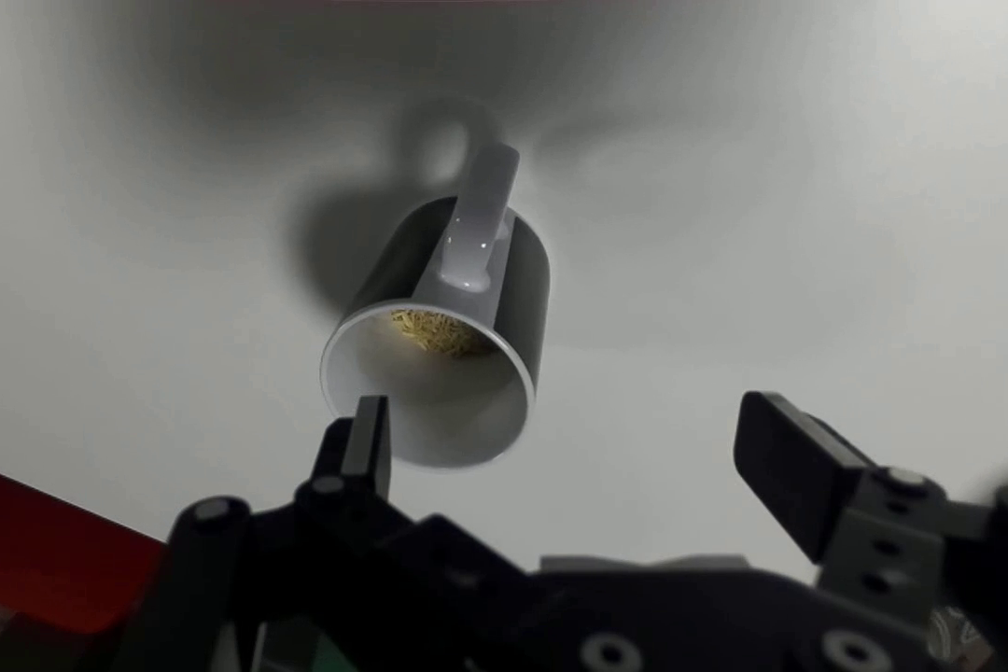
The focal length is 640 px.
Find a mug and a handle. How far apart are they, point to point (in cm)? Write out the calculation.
Mug: at (462, 269), depth ~ 23.5 cm
Handle: at (474, 231), depth ~ 22.6 cm
Gap in the image plane ~ 1.3 cm
Depth gap = 23.5 - 22.6 = 0.9 cm
Distance = sqrt(gap in the image plane**2 + depth gap**2) = sqrt(1.3**2 + 0.9**2) = 1.6 cm
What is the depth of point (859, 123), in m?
0.26
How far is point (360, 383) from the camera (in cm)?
29.8
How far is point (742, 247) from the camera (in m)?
0.30
